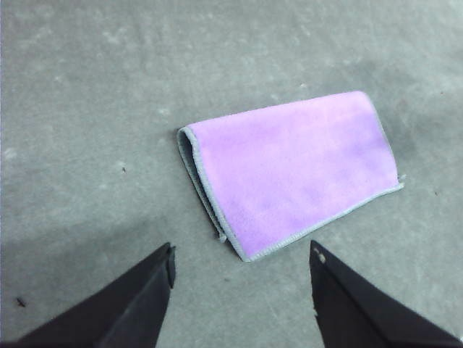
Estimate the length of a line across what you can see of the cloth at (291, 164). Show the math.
Actual span ~ 12.7 cm
Edge pixels: (267, 107), (319, 226)
Apparent span = sqrt((319 - 267)**2 + (226 - 107)**2) = 130 px
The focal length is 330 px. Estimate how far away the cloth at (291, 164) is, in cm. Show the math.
Depth = focal length * actual span / apparent span = 330 * 12.7 / 130 = 32.2 cm
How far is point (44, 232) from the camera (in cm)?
23.4
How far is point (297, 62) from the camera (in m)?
0.41
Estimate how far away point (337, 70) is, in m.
0.43
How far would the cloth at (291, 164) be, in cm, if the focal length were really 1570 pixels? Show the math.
Depth = focal length * actual span / apparent span = 1570 * 12.7 / 130 = 153.4 cm
